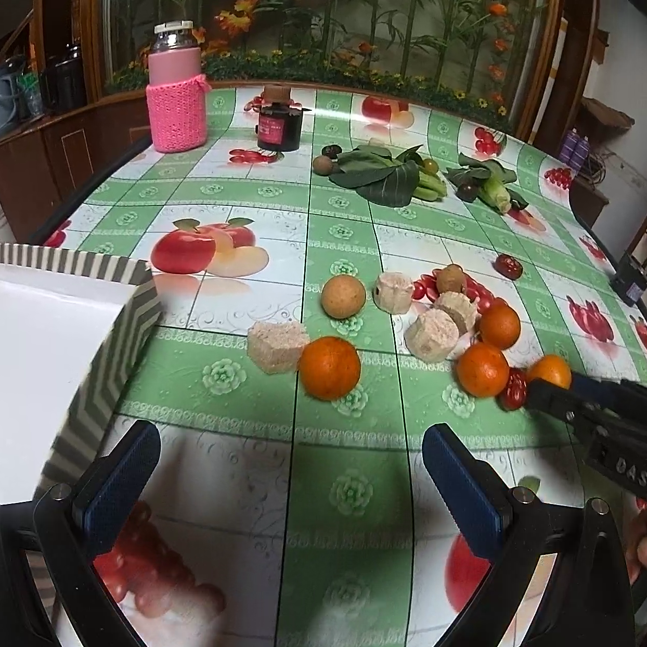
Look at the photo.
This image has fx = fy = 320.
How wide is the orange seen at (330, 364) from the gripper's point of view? Approx. 30 millimetres.
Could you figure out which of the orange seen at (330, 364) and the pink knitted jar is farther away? The pink knitted jar.
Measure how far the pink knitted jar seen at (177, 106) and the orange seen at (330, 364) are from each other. Approx. 372 millimetres.
